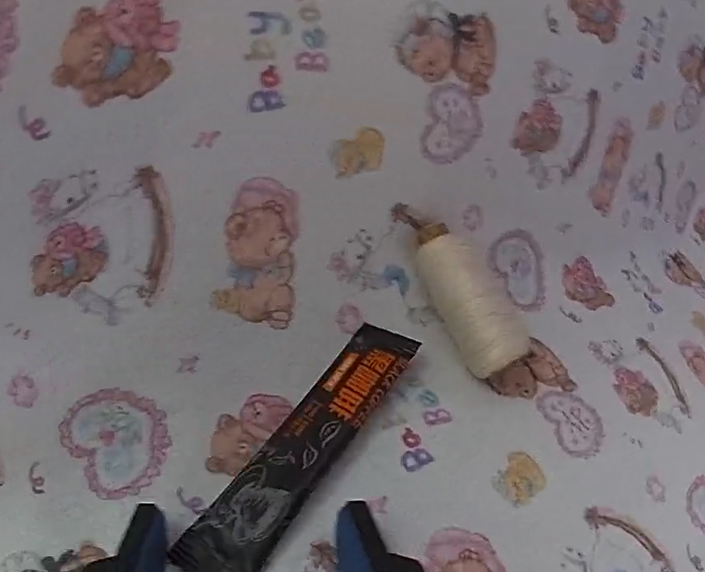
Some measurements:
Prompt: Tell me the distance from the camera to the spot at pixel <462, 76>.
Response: Its depth is about 15.4 cm.

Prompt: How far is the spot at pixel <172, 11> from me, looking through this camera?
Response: That's 10.7 cm.

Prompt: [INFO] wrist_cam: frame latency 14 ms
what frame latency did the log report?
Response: 14 ms

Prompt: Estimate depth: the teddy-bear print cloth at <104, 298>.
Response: Estimated at 13.3 cm.

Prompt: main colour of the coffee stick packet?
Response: Black

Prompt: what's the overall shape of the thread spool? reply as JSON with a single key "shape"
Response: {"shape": "cylinder"}

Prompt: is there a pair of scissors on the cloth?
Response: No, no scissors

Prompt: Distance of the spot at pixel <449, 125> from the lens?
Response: It's roughly 16.3 cm from the lens.

